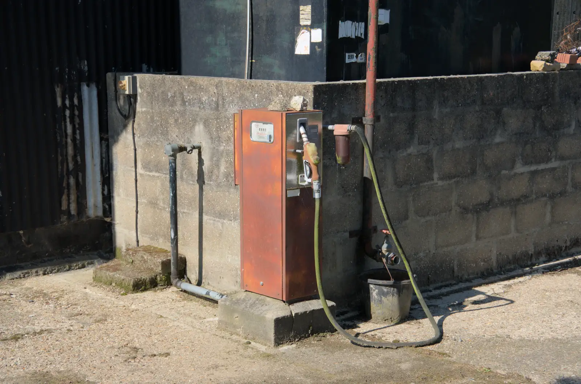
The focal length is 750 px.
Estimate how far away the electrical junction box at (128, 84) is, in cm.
735.2
